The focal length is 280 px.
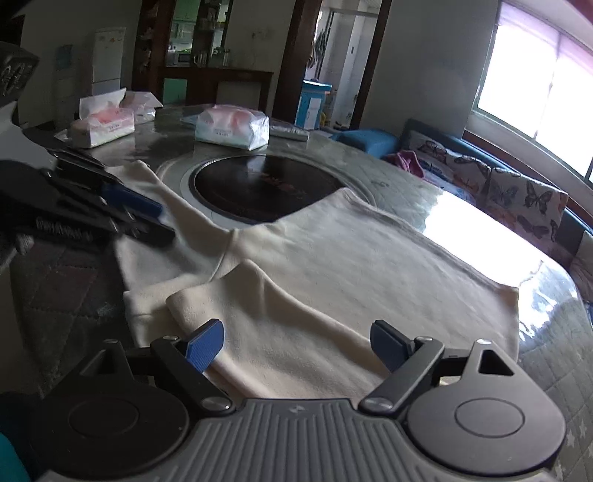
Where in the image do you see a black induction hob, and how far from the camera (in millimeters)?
(267, 185), 377 millimeters

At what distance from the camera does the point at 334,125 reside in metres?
4.058

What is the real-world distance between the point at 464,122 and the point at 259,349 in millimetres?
2083

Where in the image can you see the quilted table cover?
(556,370)

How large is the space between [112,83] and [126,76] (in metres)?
0.607

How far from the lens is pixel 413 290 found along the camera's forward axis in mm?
247

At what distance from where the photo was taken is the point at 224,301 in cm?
18.9

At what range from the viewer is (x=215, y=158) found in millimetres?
424

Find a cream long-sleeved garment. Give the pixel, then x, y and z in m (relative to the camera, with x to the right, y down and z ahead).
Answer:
(333, 259), at (0.035, 0.002, 0.258)

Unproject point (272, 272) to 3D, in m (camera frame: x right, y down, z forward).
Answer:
(-0.019, 0.013, 0.226)

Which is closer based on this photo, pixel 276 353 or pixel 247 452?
pixel 247 452

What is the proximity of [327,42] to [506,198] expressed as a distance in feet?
11.266

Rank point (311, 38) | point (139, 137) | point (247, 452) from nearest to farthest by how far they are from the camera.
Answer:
point (247, 452) → point (139, 137) → point (311, 38)

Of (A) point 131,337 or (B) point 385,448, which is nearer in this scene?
(B) point 385,448

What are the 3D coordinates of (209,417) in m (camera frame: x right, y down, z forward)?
(-0.020, 0.037, 0.054)

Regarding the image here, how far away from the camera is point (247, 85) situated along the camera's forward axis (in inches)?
88.29

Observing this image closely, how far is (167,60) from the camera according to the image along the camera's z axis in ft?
11.053

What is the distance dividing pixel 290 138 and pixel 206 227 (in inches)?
16.82

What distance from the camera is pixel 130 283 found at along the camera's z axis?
0.184 m

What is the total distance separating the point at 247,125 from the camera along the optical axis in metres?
0.435
